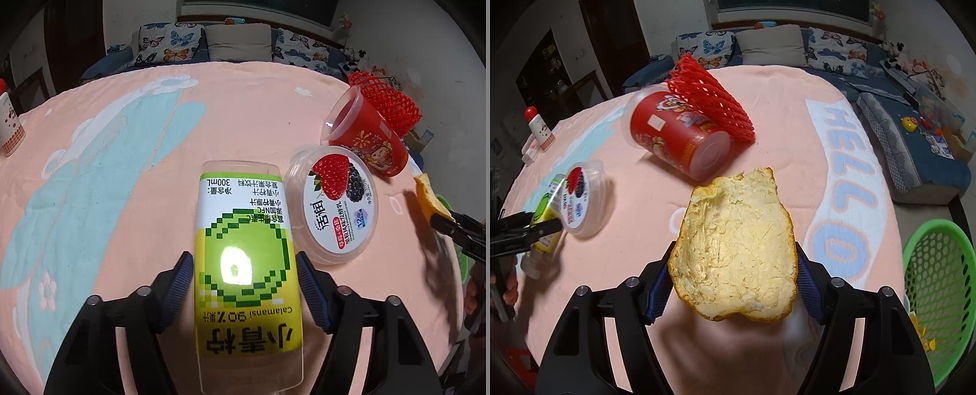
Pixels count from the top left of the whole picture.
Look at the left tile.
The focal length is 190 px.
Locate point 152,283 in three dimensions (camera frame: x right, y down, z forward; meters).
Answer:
(-0.044, 0.038, 0.079)

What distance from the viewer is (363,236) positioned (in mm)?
125

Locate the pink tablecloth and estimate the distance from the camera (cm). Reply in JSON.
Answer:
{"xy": [121, 183], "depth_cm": 15.1}

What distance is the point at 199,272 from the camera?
0.267 ft

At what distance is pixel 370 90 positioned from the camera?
0.554 feet

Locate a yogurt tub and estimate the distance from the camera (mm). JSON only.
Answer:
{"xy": [336, 210], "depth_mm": 120}

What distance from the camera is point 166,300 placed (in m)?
0.071

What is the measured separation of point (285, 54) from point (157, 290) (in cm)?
196.8

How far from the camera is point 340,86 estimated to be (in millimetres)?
367

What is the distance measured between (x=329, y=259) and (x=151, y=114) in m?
0.258

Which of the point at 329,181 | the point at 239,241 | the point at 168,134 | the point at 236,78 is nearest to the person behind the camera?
the point at 239,241

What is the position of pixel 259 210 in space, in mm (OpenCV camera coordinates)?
(9, 2, 100)

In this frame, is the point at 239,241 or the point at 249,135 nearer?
the point at 239,241

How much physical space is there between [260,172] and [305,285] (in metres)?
0.070

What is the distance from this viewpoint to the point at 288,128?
0.720ft

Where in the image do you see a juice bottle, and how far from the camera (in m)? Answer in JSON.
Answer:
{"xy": [247, 261], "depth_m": 0.086}

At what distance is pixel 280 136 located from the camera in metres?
0.208

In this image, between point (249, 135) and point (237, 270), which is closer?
point (237, 270)

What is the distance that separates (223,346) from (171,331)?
2.18 inches

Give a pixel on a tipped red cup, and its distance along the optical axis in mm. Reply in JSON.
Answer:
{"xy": [364, 136], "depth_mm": 169}

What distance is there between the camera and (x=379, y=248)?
5.91 inches
